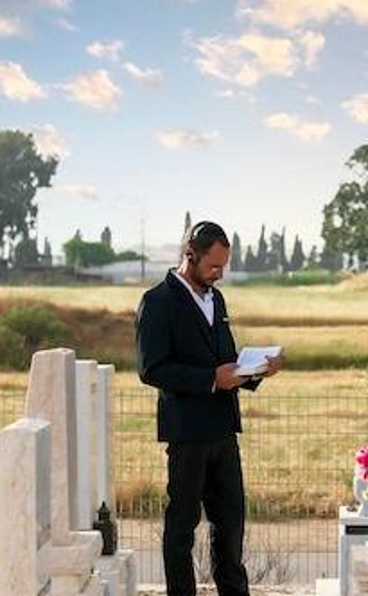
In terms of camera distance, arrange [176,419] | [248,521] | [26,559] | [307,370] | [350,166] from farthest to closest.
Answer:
[350,166], [307,370], [248,521], [176,419], [26,559]

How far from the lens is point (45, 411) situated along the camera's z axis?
6147mm

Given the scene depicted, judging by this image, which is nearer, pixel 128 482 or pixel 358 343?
pixel 128 482

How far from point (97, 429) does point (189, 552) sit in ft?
2.26

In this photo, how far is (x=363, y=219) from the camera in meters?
24.2

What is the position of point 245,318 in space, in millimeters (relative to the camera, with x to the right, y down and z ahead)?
(790, 267, 21942)

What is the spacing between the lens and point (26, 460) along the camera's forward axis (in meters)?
4.54

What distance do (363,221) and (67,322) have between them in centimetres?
464

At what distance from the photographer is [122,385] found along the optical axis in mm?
20654

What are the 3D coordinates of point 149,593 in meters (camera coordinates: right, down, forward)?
(-0.19, 1.60, 9.16)

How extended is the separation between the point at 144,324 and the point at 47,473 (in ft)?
8.51

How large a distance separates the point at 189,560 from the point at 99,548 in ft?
4.40

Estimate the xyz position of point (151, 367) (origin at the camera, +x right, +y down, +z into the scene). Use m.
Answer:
(-0.14, 0.30, 7.39)

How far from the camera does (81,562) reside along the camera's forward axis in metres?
5.93

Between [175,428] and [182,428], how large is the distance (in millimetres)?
33

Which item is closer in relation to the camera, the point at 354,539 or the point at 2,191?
the point at 354,539

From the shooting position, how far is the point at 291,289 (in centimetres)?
2251

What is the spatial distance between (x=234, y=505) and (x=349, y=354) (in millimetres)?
14012

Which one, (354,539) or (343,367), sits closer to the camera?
(354,539)

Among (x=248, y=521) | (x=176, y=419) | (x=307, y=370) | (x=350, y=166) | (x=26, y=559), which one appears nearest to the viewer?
(x=26, y=559)

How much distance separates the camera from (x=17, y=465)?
14.9 feet

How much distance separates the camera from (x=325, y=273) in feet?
76.1

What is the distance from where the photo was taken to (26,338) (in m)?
22.4
